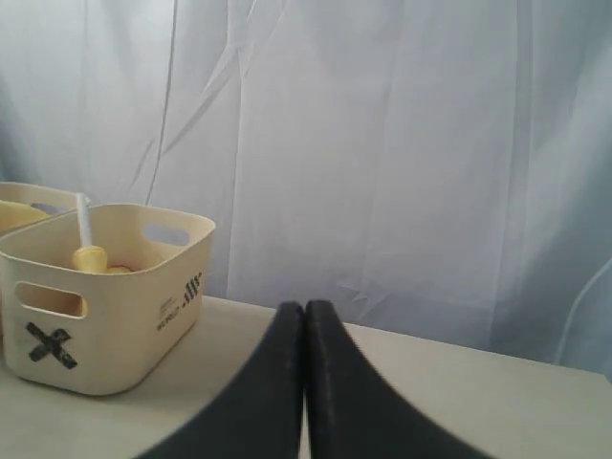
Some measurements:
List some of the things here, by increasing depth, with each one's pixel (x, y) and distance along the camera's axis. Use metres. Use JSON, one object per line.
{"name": "beige plastic basket", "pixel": [64, 327], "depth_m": 0.465}
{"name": "yellow toy with white handle", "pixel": [90, 258], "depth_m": 0.560}
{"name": "beige plastic basket", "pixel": [52, 201], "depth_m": 0.706}
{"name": "white plastic curtain", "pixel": [439, 169], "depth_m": 0.751}

